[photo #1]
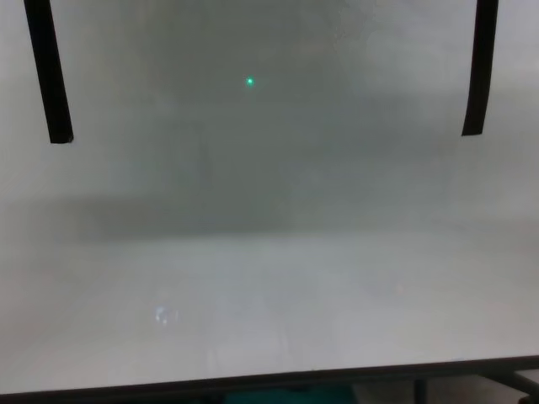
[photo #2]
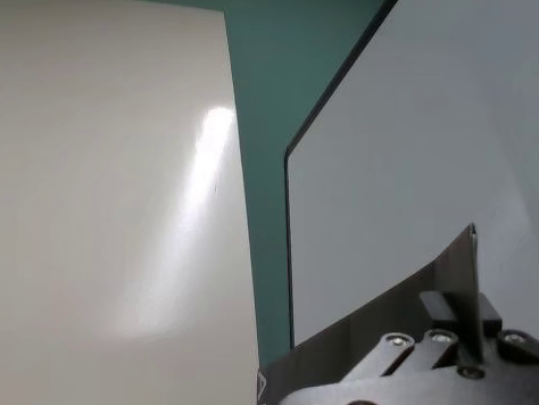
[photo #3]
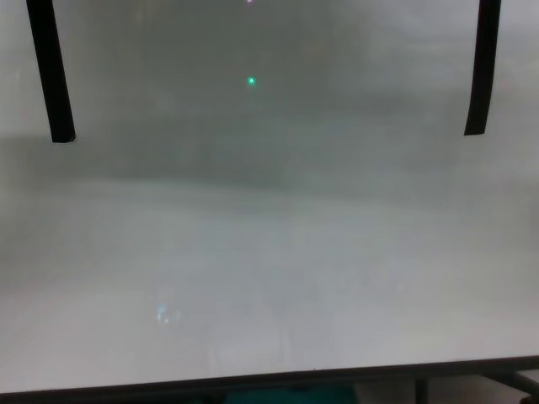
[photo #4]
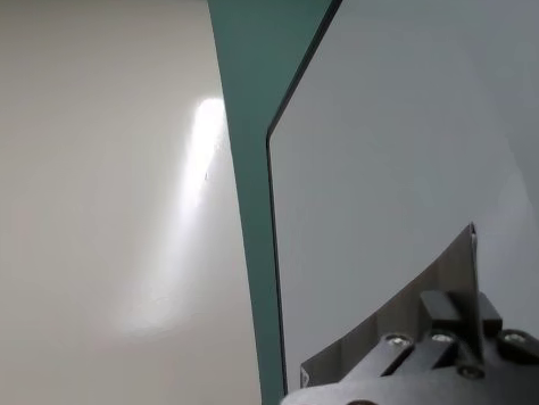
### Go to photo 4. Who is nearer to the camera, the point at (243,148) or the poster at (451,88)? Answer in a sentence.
Of the two, the point at (243,148) and the poster at (451,88), the one nearest the camera is the poster at (451,88).

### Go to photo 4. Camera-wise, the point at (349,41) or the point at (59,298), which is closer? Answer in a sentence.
Of the point at (349,41) and the point at (59,298), the camera is closer to the point at (349,41).

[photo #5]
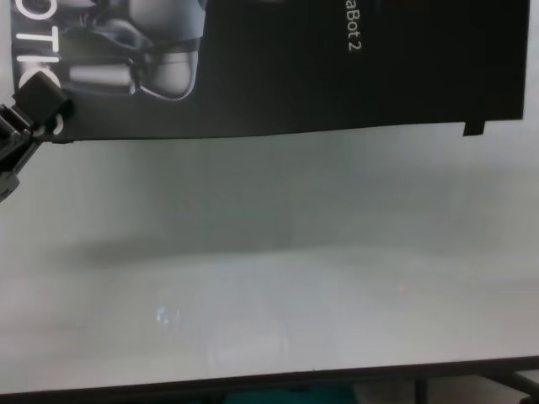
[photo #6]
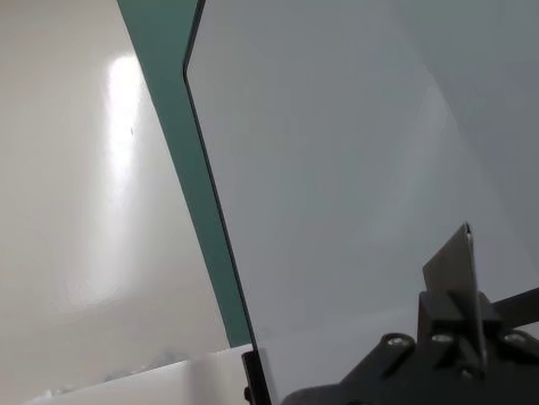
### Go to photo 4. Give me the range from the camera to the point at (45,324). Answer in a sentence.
The depth of the point at (45,324) is 1.18 metres.

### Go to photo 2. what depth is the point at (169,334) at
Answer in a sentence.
The camera sees the point at (169,334) at a depth of 1.26 metres.

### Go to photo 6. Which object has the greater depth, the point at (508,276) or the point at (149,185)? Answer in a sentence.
Of the point at (508,276) and the point at (149,185), the one farther from the camera is the point at (149,185).

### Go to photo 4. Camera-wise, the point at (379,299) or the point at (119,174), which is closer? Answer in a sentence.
Measured from the camera, the closer of the point at (379,299) and the point at (119,174) is the point at (379,299).

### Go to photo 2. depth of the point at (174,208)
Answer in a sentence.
The range from the camera to the point at (174,208) is 1.44 metres.

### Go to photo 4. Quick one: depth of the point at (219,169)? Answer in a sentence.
The point at (219,169) has a depth from the camera of 1.48 metres.

